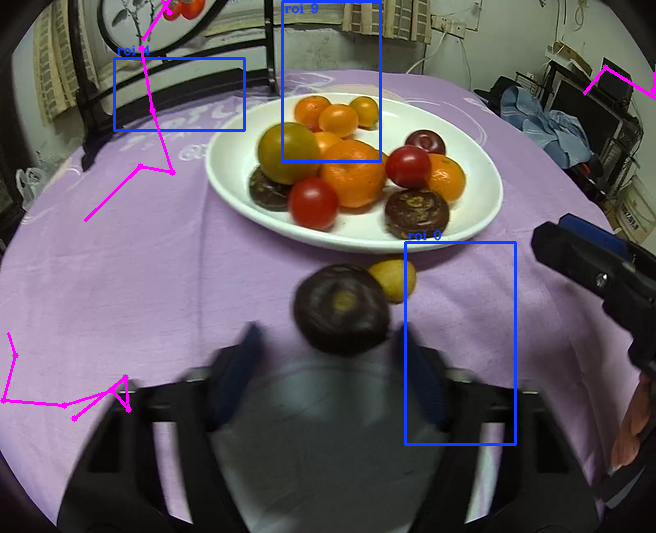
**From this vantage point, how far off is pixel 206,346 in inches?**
4.6

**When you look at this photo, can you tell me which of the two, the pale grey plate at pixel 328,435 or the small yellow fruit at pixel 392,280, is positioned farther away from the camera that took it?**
small yellow fruit

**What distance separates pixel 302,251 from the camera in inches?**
6.1

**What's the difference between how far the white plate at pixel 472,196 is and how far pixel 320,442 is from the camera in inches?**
3.5

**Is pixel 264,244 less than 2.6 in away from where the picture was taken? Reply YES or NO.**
NO.

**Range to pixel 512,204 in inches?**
7.6

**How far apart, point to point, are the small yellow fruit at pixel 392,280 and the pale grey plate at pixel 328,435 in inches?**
3.3

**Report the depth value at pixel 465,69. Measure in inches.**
31.8

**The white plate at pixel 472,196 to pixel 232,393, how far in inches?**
8.4

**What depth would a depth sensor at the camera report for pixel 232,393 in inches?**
2.8

